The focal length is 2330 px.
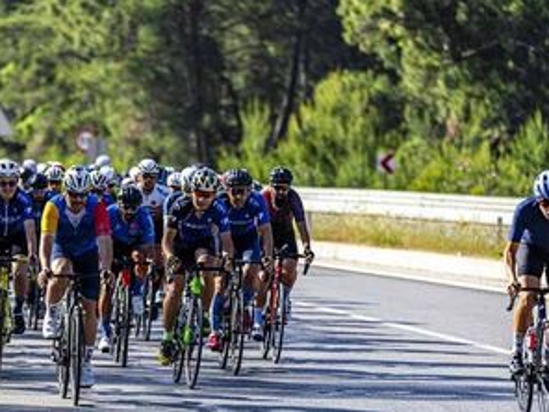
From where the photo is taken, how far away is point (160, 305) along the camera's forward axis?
28.7m

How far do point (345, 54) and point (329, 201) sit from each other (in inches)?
884

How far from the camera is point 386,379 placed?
21.5 m

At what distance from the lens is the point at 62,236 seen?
1958 cm

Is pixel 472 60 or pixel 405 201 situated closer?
pixel 405 201

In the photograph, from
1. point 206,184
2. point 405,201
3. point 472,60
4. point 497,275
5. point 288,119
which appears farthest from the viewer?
point 288,119

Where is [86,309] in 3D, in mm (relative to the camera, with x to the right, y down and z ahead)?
(-1544, 844, 19088)

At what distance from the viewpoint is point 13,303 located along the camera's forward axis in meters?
24.6

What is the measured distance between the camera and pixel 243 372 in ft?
72.8

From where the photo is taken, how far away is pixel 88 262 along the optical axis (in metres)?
19.5

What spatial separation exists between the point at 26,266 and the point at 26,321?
468 cm

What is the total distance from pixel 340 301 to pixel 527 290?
55.1 ft

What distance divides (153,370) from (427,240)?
1096 inches

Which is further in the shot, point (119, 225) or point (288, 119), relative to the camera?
point (288, 119)

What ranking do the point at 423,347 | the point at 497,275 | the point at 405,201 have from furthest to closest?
the point at 405,201 → the point at 497,275 → the point at 423,347

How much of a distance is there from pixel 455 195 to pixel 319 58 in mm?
28497

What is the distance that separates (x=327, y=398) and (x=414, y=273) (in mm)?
25210

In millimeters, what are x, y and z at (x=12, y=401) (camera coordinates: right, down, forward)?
(-2126, 1585, 18819)

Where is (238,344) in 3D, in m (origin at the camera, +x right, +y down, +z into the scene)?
(-0.34, 1.31, 22.13)

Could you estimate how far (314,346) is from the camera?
25.7m

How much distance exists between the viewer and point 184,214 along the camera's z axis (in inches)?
848

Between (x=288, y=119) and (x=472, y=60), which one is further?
(x=288, y=119)

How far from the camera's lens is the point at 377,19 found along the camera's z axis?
66316 millimetres
